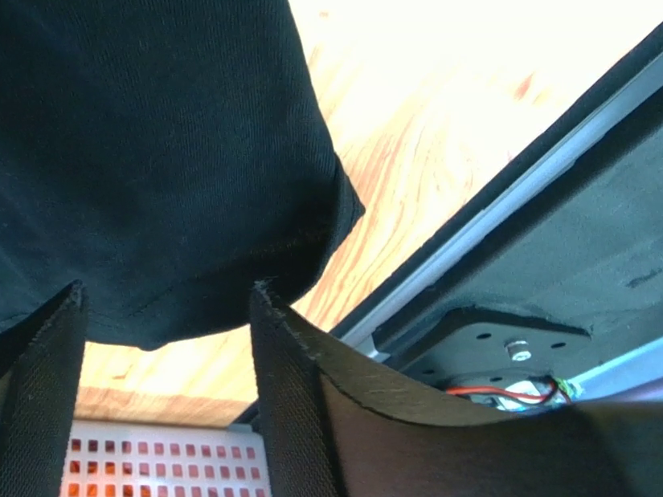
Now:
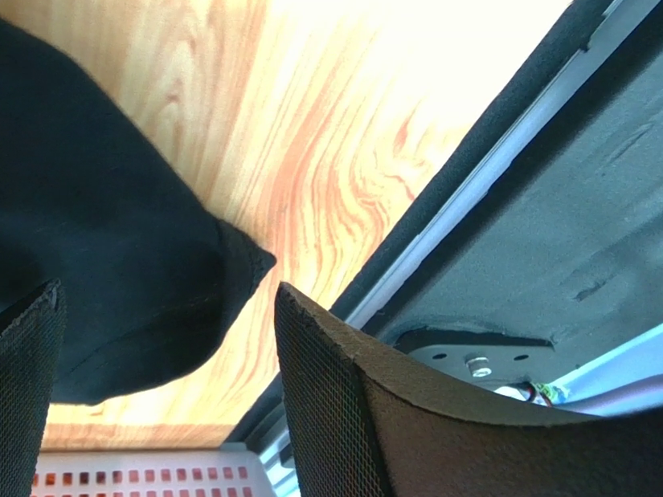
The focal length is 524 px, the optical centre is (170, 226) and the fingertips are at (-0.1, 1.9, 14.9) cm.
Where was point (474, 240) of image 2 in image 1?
[550, 213]
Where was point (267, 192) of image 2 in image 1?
[376, 135]
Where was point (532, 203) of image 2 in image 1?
[614, 181]
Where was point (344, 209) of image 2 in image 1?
[441, 165]
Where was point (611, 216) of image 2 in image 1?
out of view
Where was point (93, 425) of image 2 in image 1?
[111, 390]
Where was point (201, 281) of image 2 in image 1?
[291, 224]
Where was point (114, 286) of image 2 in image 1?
[206, 219]
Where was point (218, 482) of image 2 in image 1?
[226, 460]
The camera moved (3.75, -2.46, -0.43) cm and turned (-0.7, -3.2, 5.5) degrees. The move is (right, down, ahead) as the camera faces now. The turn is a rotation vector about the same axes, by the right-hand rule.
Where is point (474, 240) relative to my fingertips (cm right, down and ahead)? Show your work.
Match in image 1: (550, 213)
Lens distortion: small
Without the rotation = (550, 213) rotated by (0.7, 3.2, -5.5) degrees = (593, 166)
Parallax in x = 593 - 474 = 119 px
Pixels from centre = 593 - 170 = 423 px
Depth = (focal length × move right - pixels from centre × move ahead) / parallax = (524 × 3.75 - 423 × (-0.43)) / 119 = (1965 - (-181.89)) / 119 = 2146.89 / 119 = 18.0 cm
Right of the camera ≈ 10.6 cm
Down from the camera ≈ 0.5 cm
From the fingertips = (right, down, depth) - fingertips = (10.6, 0.5, 18.0) - (-0.1, 1.9, 14.9) = (10.7, -1.4, 3.1) cm
Is that point where the fingertips would close? no
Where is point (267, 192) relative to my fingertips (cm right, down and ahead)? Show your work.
Match in image 1: (376, 135)
Lens distortion: small
Without the rotation = (376, 135) rotated by (0.7, 3.2, -5.5) degrees = (401, 105)
Parallax in x = 401 - 267 = 134 px
Pixels from centre = 401 - 170 = 231 px
Depth = (focal length × move right - pixels from centre × move ahead) / parallax = (524 × 3.75 - 231 × (-0.43)) / 134 = (1965 - (-99.33)) / 134 = 2064.33 / 134 = 15.4 cm
Right of the camera = (x - centre x) × depth / focal length = (267 - 170) × 15.4 / 524 = 2.9 cm
Down from the camera = (y - centre y) × depth / focal length = (192 - 226) × 15.4 / 524 = -1.0 cm
From the fingertips = (right, down, depth) - fingertips = (2.9, -1.0, 15.4) - (-0.1, 1.9, 14.9) = (3.0, -2.9, 0.5) cm
Is that point where the fingertips would close? no
